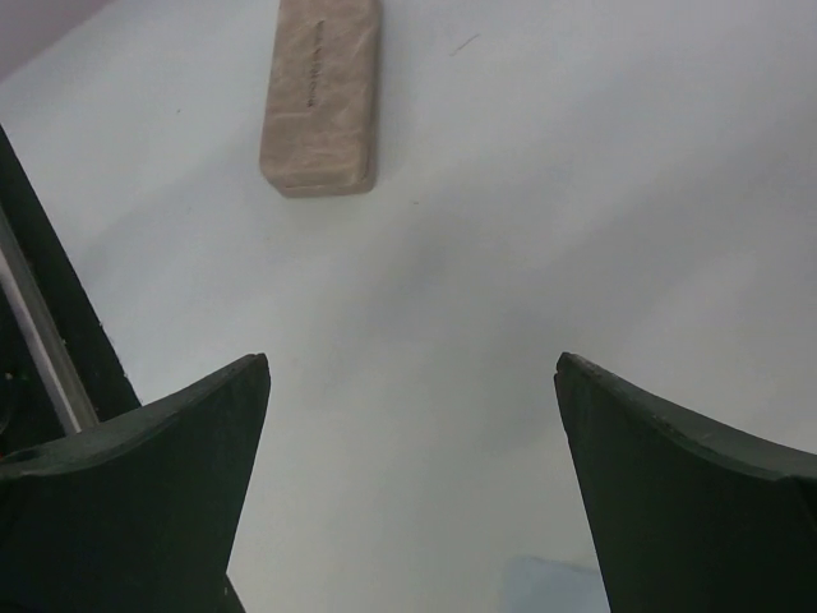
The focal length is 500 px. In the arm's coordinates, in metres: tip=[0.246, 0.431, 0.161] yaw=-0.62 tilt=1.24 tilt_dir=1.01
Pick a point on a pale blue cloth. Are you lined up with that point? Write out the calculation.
Pale blue cloth: at (538, 586)
Where the gripper would land if it went straight down: (456, 422)
Offset right in the picture ~ 0.038 m
Offset up in the picture ~ -0.081 m
Picture right, in the arm's axes = (cos(yaw), sin(yaw)) = (cos(-0.62), sin(-0.62)) = (0.814, -0.581)
Picture up, in the arm's axes = (-sin(yaw), cos(yaw)) = (0.581, 0.814)
Move = offset right * picture right + offset up * picture up = 0.038 * (0.814, -0.581) + (-0.081) * (0.581, 0.814) = (-0.016, -0.088) m
Target = tip + move = (0.246, 0.431) + (-0.016, -0.088) = (0.230, 0.343) m
Distance to move = sqrt((-0.016)**2 + (-0.088)**2) = 0.089 m
Lined up (within 0.02 m)? 0.089 >= 0.02, so no
